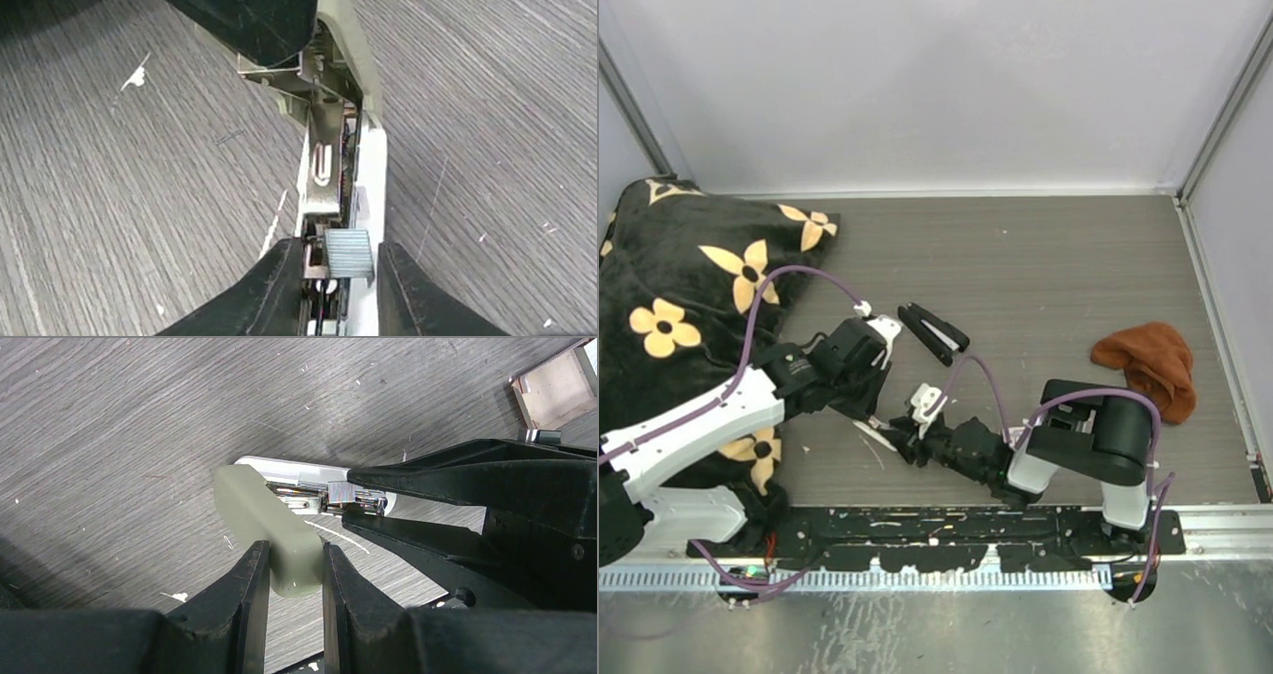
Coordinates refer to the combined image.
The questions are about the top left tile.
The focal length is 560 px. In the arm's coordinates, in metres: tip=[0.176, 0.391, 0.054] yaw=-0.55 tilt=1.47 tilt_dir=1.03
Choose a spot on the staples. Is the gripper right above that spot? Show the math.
Staples: pixel (349, 247)
Going straight down, the gripper lands at: (336, 252)
Error right in the image ≈ 0.003 m
Error up in the image ≈ 0.002 m
Image right, in the arm's axes = (cos(yaw), sin(yaw)) = (cos(-0.55), sin(-0.55)) = (0.853, -0.523)
Image up, in the arm's axes = (-sin(yaw), cos(yaw)) = (0.523, 0.853)
Move = error right · image right + error up · image up = 0.003 · (0.853, -0.523) + 0.002 · (0.523, 0.853) = (0.004, 0.000) m
New position = tip + move = (0.176, 0.391) + (0.004, 0.000) = (0.180, 0.391) m
Distance to move = √(0.004² + 0.000²) = 0.004 m
Lined up (within 0.02 m)? 0.004 < 0.02, so yes
